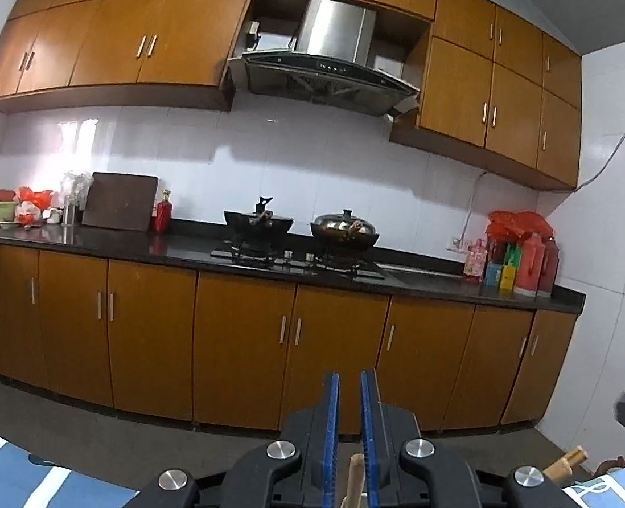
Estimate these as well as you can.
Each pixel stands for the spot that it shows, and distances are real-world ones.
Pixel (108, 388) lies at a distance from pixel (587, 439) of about 2.3 meters.
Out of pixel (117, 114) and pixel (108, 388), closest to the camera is pixel (108, 388).
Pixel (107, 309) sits 1.2 meters from the camera.
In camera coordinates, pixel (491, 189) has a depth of 2.0 meters.
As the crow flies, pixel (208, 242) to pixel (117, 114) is 1.0 meters.
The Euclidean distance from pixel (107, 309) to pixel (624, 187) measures 2.5 meters.
